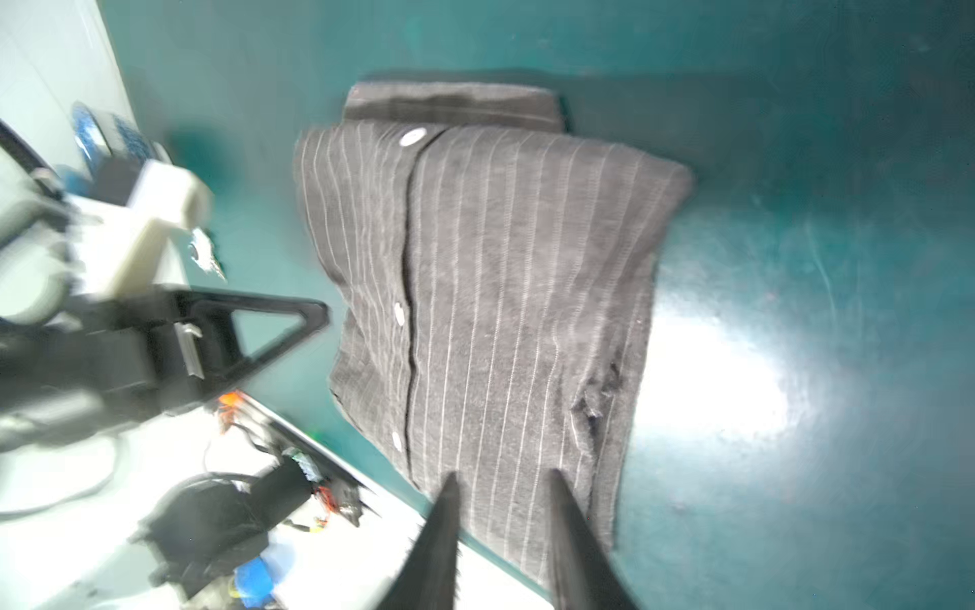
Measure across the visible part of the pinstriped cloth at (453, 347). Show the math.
Physical span: about 23.2 cm
Endpoints: (421, 491), (507, 107)
Span in pixels = sqrt((507 - 421)^2 + (491 - 107)^2) = 394 px
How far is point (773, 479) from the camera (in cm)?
15.9
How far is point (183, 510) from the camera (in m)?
0.33
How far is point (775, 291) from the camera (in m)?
0.14
